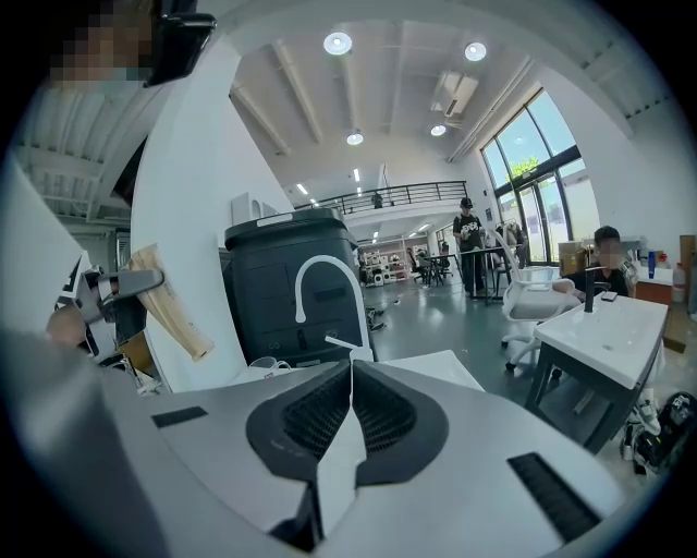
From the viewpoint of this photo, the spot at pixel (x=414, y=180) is 16.9 feet away.
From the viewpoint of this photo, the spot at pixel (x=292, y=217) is 1.7 feet away.
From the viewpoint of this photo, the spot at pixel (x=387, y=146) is 15.3 feet away.
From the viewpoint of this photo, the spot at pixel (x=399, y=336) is 6.1 feet away.
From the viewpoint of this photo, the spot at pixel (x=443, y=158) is 15.3 feet away.
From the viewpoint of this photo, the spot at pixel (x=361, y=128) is 14.1 feet away.
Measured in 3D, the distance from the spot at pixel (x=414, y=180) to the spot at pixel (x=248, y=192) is 17.9 feet.
